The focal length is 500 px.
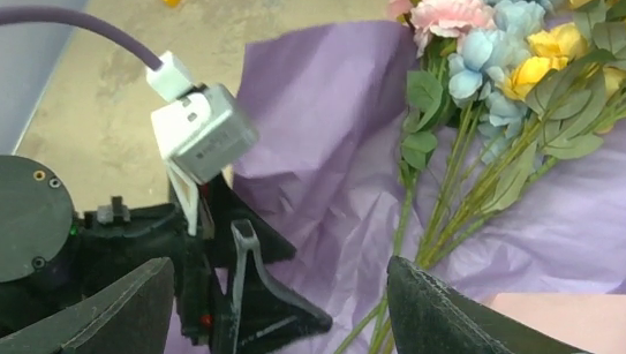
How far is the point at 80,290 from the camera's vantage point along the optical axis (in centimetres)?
26.1

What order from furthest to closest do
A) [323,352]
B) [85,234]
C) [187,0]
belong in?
[187,0] → [323,352] → [85,234]

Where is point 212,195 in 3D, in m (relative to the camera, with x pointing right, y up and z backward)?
(-0.067, -0.012, -0.327)

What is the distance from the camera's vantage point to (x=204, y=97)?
253mm

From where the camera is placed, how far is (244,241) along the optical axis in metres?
0.257

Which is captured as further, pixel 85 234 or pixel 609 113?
pixel 609 113

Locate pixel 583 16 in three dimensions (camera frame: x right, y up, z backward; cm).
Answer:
(21.9, 13.0, -42.7)

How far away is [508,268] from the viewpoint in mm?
428

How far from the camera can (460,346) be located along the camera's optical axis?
89 millimetres

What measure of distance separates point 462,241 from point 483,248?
0.018m

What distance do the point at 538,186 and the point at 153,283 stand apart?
40.1 centimetres

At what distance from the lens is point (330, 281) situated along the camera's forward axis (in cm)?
48.1

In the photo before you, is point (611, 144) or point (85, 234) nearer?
point (85, 234)

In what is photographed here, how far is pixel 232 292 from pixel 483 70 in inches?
11.47

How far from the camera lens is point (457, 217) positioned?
17.04 inches

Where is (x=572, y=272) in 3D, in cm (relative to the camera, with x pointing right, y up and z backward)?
(21.0, -7.8, -41.3)

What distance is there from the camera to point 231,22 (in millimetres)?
660

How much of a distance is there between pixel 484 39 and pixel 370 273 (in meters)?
0.225

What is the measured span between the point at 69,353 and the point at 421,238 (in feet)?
1.288

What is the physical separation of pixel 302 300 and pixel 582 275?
24.2 centimetres

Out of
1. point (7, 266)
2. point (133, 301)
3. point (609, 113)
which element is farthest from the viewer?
point (609, 113)

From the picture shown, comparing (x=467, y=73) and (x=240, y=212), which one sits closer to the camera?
(x=240, y=212)

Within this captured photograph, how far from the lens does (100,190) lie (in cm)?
63.9
